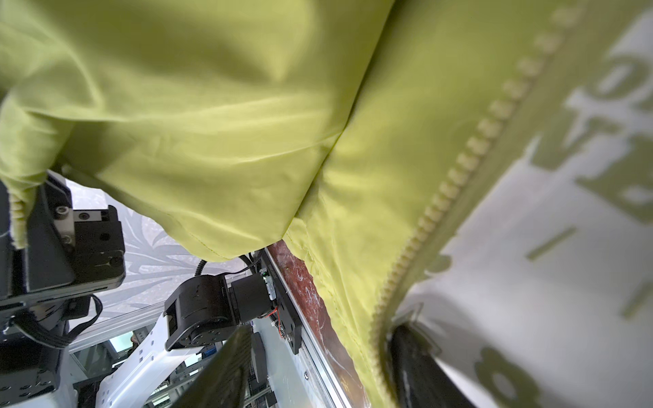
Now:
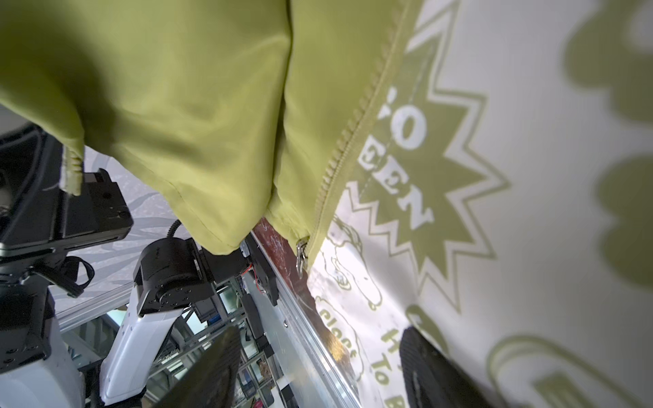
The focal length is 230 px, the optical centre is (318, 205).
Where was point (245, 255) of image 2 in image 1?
[271, 298]
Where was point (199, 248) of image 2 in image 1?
[229, 285]
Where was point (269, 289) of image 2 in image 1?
[292, 337]
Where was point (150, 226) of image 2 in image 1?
[176, 254]
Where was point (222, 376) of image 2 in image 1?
on the gripper
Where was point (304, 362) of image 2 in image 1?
out of view
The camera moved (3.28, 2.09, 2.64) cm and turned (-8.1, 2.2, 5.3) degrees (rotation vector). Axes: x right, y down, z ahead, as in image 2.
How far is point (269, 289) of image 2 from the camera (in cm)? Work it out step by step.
Same point in image 1: (292, 337)
Lens distortion: small, but non-square pixels can throw off triangulation
Depth by eye: about 31.1 cm
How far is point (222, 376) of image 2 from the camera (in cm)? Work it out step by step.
Same point in image 1: it moves with the camera, so can't triangulate
Depth by eye: about 7.6 cm
